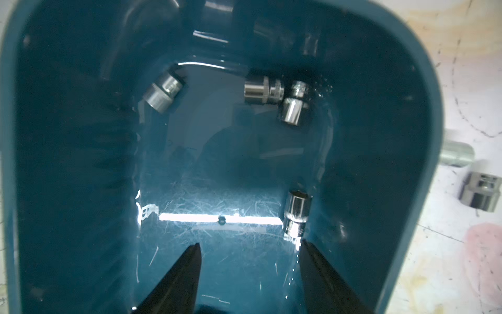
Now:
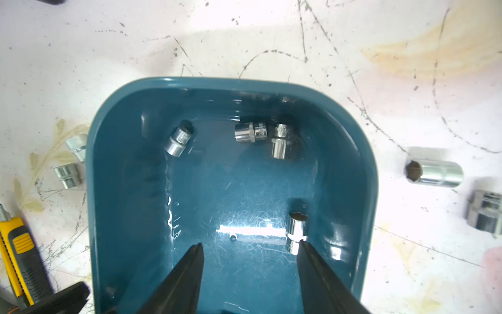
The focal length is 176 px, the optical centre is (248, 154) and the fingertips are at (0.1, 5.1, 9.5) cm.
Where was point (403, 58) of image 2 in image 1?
[431, 30]
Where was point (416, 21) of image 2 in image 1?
out of view
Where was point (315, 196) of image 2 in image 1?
[321, 171]
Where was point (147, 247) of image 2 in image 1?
[102, 232]
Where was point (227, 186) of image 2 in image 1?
[219, 156]
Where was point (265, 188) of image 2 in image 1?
[265, 161]
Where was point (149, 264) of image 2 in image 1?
[105, 254]
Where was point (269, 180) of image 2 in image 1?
[270, 151]
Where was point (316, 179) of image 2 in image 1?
[328, 151]
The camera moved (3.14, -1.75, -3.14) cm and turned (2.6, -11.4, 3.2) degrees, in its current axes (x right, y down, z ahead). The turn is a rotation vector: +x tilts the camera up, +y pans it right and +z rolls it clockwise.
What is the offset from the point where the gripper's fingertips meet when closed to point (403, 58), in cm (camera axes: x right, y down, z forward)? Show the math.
In image 1: (431, 30)
Lens distortion: small
Without the rotation = (431, 30) rotated by (-2.6, 11.4, -3.2) degrees = (504, -3)
Shift in x = 504 − 403 = 101 px
Pixels from centre = 504 − 248 = 256 px
Depth = (focal length × move right − pixels from centre × move ahead) / shift = (176 × 3.14 − 256 × (-3.14)) / 101 = (552.64 − (-803.84)) / 101 = 1356.48 / 101 = 13.4 cm
Right of the camera ≈ 11.8 cm
Down from the camera ≈ -6.7 cm
From the fingertips = (right, down, depth) − fingertips = (11.8, -6.7, 13.4) − (0.1, 5.1, 9.5) = (11.7, -11.8, 3.9) cm
Is that point where the fingertips would close? no
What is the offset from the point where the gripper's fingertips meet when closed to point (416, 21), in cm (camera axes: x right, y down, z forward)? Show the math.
In image 1: out of view, so can't triangulate
Estimated depth ≈ 12.6 cm
Right of the camera ≈ 12.1 cm
Down from the camera ≈ -8.9 cm
From the fingertips = (right, down, depth) − fingertips = (12.1, -8.9, 12.6) − (0.1, 5.1, 9.5) = (12.0, -14.0, 3.1) cm
Is that point where the fingertips would close? no
